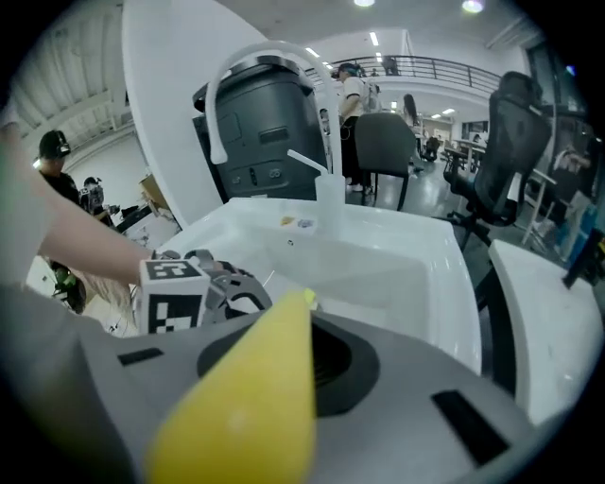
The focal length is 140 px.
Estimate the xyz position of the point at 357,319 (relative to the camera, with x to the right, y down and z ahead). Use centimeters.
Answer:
(14.1, 18.0, 28.1)

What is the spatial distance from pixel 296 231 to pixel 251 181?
47.1cm

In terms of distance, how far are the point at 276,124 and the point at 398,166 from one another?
0.875 metres

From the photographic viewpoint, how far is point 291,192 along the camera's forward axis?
64.4 cm

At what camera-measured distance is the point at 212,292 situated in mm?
131

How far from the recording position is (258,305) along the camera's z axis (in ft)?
0.695

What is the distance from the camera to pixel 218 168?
0.680 m

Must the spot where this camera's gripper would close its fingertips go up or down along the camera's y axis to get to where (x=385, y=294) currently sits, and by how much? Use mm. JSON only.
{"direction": "down", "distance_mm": 62}

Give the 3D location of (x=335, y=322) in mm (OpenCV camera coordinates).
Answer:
(24, 51, 79)

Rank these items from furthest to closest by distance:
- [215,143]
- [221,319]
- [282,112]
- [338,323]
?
[282,112] > [215,143] > [221,319] > [338,323]

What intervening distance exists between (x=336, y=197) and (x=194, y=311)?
0.871 ft

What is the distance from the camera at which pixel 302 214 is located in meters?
0.375

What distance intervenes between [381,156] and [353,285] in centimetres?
101.5

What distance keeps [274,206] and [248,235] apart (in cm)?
12.5

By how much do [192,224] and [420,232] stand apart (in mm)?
644

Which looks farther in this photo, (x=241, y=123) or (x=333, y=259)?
(x=241, y=123)

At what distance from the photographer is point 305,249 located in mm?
336

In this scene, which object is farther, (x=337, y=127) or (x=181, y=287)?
(x=337, y=127)

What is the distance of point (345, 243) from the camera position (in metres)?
0.274

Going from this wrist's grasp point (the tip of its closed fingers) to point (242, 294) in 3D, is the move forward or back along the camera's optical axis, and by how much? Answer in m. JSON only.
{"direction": "forward", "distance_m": 0.080}

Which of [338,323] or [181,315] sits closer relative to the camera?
[338,323]

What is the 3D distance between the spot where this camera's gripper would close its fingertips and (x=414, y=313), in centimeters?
20.6

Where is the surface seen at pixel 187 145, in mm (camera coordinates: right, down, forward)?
(-518, -460, 513)

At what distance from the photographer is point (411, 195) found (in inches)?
58.29

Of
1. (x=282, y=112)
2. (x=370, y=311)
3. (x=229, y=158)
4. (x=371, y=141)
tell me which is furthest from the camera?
(x=371, y=141)

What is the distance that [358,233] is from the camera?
0.913 ft

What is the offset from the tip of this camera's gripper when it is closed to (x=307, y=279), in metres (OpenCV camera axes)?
(0.040, 0.051, 0.265)
